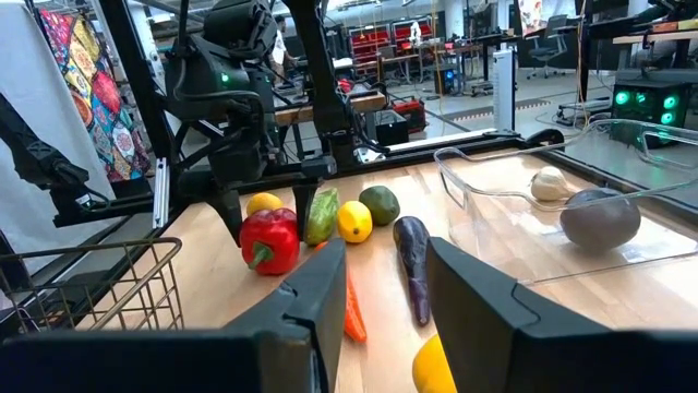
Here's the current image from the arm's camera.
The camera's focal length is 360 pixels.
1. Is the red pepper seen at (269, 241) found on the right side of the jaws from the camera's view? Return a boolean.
false
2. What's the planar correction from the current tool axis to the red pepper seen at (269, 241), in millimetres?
left: 102 mm, down: 137 mm
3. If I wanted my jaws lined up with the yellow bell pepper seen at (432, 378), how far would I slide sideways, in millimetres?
right: 40 mm
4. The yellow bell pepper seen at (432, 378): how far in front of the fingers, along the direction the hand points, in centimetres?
6.3 cm
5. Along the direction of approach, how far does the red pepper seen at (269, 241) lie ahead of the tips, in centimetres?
27.6 cm
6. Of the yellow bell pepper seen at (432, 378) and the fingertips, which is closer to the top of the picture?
the fingertips
